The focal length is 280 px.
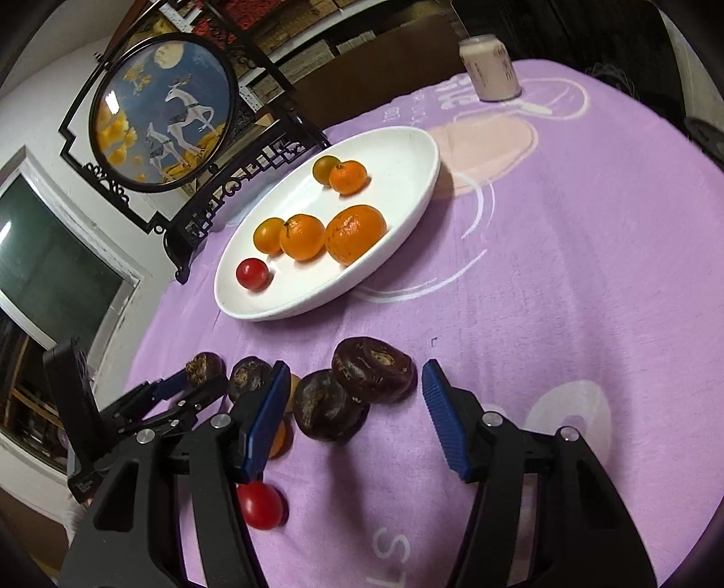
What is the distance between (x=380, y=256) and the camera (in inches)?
6.48

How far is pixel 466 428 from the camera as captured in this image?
73 mm

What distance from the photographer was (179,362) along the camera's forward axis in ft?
0.955

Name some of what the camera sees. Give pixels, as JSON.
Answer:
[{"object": "window", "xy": [49, 267]}]

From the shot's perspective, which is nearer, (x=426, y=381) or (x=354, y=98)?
(x=426, y=381)

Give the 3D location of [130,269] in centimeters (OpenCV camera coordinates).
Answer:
(-116.1, -13.0, 106.2)

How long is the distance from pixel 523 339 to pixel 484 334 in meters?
0.021

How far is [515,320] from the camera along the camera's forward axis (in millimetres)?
124

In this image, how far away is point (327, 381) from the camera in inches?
5.61

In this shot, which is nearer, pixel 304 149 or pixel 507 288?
pixel 507 288

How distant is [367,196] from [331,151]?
0.121 metres

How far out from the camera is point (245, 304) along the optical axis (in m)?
0.238

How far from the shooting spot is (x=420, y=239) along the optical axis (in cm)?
19.4

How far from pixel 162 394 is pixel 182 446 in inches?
7.90

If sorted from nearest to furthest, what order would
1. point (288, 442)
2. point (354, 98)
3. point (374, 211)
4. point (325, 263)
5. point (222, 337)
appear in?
point (288, 442) < point (374, 211) < point (325, 263) < point (222, 337) < point (354, 98)

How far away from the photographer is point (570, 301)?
10.9 centimetres

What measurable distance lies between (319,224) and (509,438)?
0.672 ft

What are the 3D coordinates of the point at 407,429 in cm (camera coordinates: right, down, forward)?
(2.4, 6.6, 12.4)
